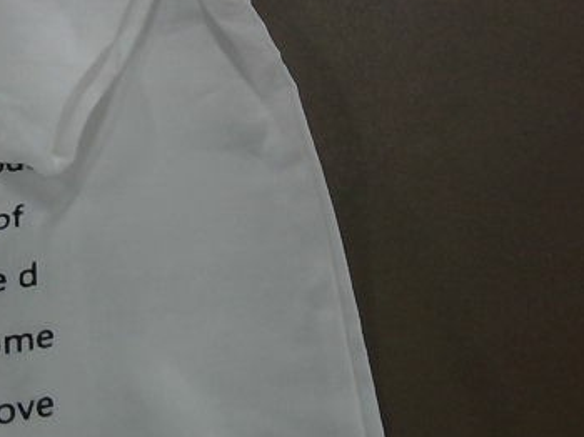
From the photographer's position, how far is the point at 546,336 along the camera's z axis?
249 mm

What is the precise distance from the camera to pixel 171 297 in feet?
0.843

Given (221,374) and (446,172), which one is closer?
(221,374)

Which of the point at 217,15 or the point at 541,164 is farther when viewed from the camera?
the point at 217,15

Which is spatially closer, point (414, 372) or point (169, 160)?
point (414, 372)

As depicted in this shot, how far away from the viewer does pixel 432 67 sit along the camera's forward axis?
0.285m

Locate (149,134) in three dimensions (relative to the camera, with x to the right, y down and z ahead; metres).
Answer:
(-0.052, -0.031, 0.279)

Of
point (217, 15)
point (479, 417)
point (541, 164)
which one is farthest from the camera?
point (217, 15)

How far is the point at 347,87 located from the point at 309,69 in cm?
1.6

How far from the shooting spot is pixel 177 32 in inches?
11.57

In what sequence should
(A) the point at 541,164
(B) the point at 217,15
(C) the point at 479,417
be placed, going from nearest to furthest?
(C) the point at 479,417 < (A) the point at 541,164 < (B) the point at 217,15

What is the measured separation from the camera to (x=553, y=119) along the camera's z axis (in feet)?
0.904

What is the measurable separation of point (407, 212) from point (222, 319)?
0.073m

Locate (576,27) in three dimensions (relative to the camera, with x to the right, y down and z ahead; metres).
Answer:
(0.103, -0.070, 0.288)

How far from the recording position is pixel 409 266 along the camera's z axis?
25.9cm

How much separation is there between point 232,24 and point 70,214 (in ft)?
0.304

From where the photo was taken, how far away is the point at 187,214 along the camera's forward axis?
0.267m

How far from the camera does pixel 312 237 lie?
26.4 cm

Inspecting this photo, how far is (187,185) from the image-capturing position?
27.2 cm

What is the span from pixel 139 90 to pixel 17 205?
62mm

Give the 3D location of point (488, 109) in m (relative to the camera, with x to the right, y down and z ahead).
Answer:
(0.069, -0.039, 0.278)

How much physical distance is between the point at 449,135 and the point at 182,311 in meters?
0.111

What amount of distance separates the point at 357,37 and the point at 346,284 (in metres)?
0.096
